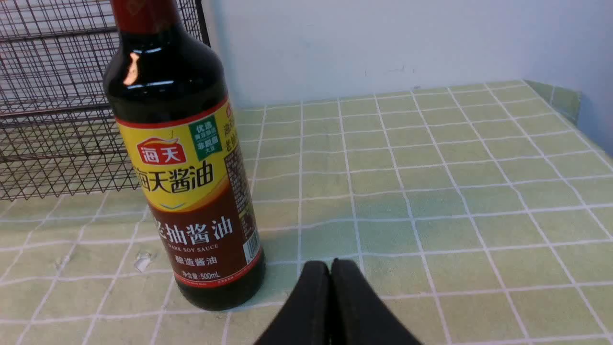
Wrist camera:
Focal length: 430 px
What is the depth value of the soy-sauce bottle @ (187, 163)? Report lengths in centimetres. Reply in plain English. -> Maybe 23.2 centimetres.
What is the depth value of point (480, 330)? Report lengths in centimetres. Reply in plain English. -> Maybe 27.3 centimetres.
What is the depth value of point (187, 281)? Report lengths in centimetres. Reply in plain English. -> Maybe 28.7 centimetres.
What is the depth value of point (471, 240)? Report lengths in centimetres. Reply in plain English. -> Maybe 33.8 centimetres.
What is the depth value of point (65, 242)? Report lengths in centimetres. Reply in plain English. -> Maybe 37.3 centimetres.
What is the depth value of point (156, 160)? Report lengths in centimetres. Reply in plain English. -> Maybe 23.0 centimetres.
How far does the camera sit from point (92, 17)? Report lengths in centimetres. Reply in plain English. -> About 50.4 centimetres.
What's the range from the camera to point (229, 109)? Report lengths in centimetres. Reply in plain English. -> It's about 24.5 centimetres away.
